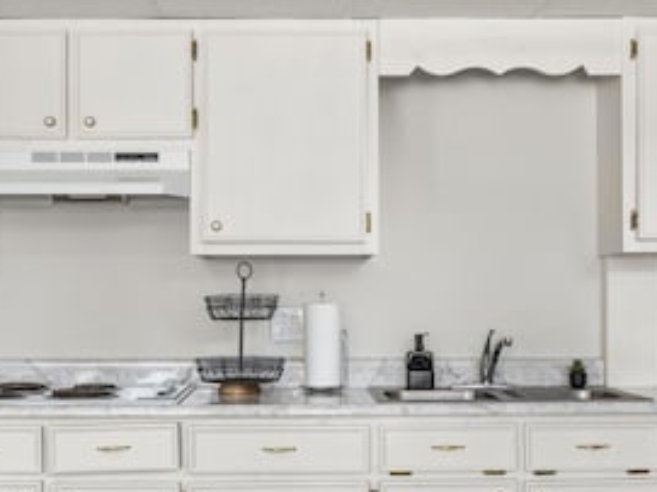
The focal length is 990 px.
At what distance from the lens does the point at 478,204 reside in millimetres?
3886

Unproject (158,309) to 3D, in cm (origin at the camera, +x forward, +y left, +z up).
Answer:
(382, 66, -25)

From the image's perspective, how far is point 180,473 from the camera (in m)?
3.15

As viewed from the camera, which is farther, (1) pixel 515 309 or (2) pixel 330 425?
(1) pixel 515 309

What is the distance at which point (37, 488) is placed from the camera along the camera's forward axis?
123 inches

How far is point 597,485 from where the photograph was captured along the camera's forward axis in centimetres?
316

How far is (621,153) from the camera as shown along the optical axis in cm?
359

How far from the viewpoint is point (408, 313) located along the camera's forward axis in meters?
3.85

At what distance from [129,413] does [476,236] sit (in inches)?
60.0

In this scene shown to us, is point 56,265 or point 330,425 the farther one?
point 56,265

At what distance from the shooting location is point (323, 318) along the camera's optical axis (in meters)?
3.58

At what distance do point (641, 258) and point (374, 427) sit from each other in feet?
4.29

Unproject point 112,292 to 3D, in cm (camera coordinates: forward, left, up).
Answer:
(382, 83, -18)

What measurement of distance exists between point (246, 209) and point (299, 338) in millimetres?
613

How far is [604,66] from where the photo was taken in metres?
3.58

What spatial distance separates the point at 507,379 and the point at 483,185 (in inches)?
29.8

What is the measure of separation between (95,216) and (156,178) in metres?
0.52

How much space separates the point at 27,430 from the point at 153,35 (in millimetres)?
1418

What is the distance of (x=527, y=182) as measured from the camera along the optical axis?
389cm

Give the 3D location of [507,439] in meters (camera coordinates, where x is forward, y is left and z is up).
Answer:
(3.18, -0.58, -0.63)
